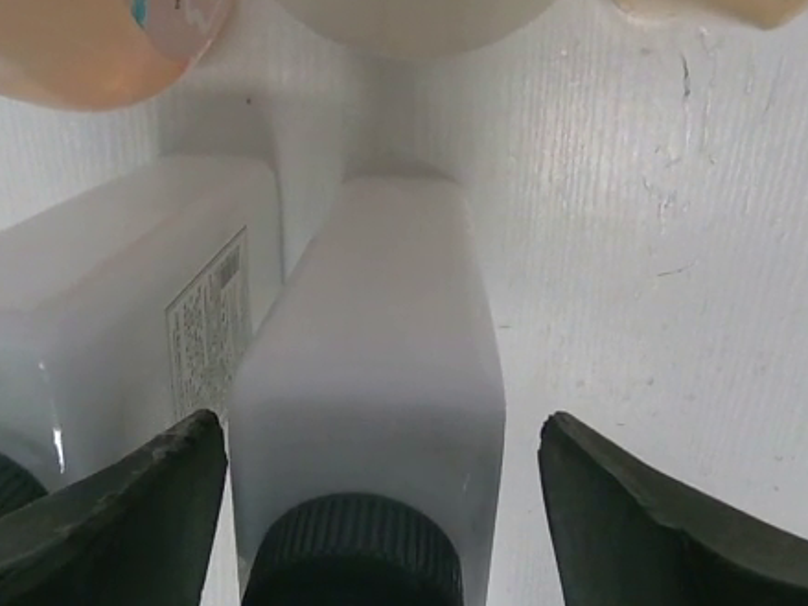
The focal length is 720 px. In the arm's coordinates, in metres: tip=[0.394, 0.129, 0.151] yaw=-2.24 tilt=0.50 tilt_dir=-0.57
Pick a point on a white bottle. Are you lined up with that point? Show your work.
White bottle: pixel (369, 396)
Where the gripper would land: (382, 423)
Error right in the picture ~ 0.000 m
Error up in the picture ~ 0.021 m
Picture right, in the arm's axes = (cos(yaw), sin(yaw)) = (cos(-2.24), sin(-2.24)) = (-0.620, -0.784)
Picture up, in the arm's axes = (-sin(yaw), cos(yaw)) = (0.784, -0.620)
Move = error right * picture right + error up * picture up = 0.000 * (-0.620, -0.784) + 0.021 * (0.784, -0.620) = (0.016, -0.013) m
Target = tip + move = (0.394, 0.129) + (0.016, -0.013) = (0.410, 0.116) m
Distance to move = sqrt(0.016**2 + (-0.013)**2) = 0.021 m
Lined up (within 0.02 m)? 0.021 >= 0.02, so no
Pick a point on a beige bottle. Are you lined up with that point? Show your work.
Beige bottle: pixel (74, 0)
Where the gripper would land: (382, 423)
Error right in the picture ~ -0.058 m
Error up in the picture ~ 0.082 m
Picture right, in the arm's axes = (cos(yaw), sin(yaw)) = (cos(-2.24), sin(-2.24)) = (-0.620, -0.784)
Picture up, in the arm's axes = (-sin(yaw), cos(yaw)) = (0.784, -0.620)
Move = error right * picture right + error up * picture up = -0.058 * (-0.620, -0.784) + 0.082 * (0.784, -0.620) = (0.100, -0.005) m
Target = tip + move = (0.394, 0.129) + (0.100, -0.005) = (0.494, 0.124) m
Distance to move = sqrt(0.100**2 + (-0.005)**2) = 0.100 m
Lined up (within 0.02 m)? 0.100 >= 0.02, so no
